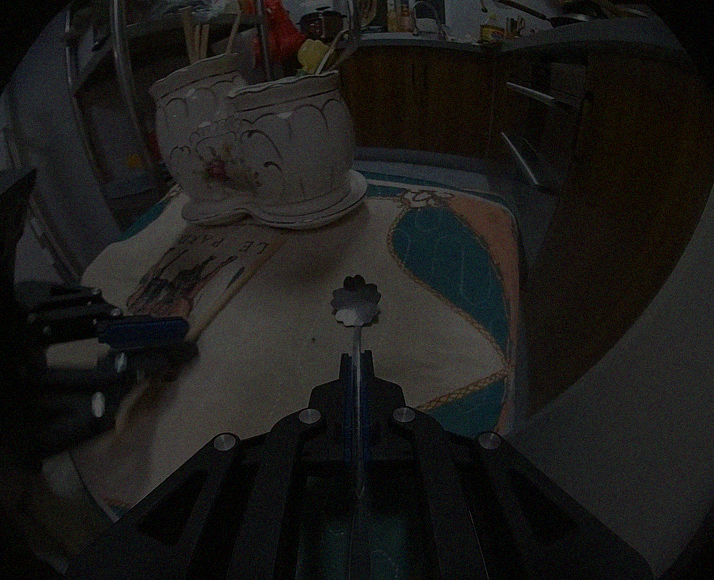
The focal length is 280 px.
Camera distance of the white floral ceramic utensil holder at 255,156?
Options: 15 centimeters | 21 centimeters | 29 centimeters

15 centimeters

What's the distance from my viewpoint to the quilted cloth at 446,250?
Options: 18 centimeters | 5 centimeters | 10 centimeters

18 centimeters

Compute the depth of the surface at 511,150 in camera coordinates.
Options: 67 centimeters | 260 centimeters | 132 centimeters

67 centimeters

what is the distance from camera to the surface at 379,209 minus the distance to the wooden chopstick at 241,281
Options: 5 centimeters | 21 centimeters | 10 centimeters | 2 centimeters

5 centimeters

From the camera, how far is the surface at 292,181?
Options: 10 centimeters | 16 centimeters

16 centimeters

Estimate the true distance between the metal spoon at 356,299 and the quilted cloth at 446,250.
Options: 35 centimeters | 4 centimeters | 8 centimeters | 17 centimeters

8 centimeters

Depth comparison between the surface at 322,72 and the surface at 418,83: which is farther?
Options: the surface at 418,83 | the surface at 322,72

the surface at 418,83

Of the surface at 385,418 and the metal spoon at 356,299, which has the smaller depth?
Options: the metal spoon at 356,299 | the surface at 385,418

the surface at 385,418

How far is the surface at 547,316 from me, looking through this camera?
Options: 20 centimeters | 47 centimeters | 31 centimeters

47 centimeters

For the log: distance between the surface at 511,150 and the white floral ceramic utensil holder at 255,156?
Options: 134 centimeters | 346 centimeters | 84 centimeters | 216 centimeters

84 centimeters

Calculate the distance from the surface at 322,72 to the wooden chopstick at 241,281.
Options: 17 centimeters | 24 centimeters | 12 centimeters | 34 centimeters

17 centimeters

